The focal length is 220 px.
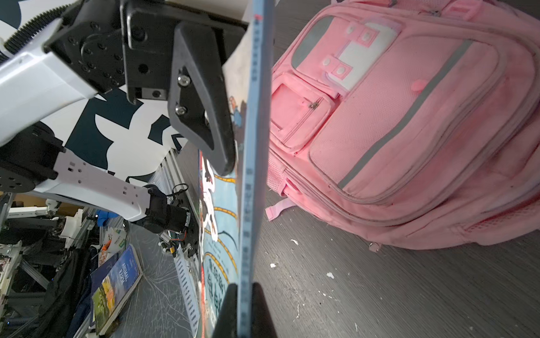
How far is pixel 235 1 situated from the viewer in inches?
5.36

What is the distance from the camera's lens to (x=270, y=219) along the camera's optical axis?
17.28 inches

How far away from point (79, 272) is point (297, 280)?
3.784 feet

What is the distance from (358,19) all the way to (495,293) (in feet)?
1.282

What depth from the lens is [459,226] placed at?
24.9 centimetres

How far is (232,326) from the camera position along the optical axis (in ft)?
0.214

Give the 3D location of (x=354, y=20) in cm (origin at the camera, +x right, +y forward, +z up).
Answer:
(14.2, 39.2, 23.7)

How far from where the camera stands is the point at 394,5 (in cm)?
38.5

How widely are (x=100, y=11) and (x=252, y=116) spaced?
210mm

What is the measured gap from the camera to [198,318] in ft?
1.494

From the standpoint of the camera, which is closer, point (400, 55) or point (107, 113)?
point (400, 55)

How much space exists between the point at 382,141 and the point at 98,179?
18.44 inches

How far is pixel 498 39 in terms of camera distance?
0.269 m

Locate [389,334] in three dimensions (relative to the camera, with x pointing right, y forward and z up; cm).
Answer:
(14.6, 28.9, -19.2)

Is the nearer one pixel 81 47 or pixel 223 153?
pixel 223 153

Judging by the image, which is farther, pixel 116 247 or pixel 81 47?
pixel 116 247

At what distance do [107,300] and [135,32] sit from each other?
32.49 inches

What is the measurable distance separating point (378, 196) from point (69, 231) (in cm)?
148.6

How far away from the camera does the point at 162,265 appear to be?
22.99 inches

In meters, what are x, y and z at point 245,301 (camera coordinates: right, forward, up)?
(-0.007, 0.064, -0.037)

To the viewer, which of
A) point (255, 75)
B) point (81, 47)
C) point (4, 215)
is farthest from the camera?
point (4, 215)

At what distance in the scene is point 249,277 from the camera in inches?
2.53

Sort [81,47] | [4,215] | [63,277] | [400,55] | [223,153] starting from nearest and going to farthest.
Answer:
[223,153] → [81,47] → [400,55] → [4,215] → [63,277]
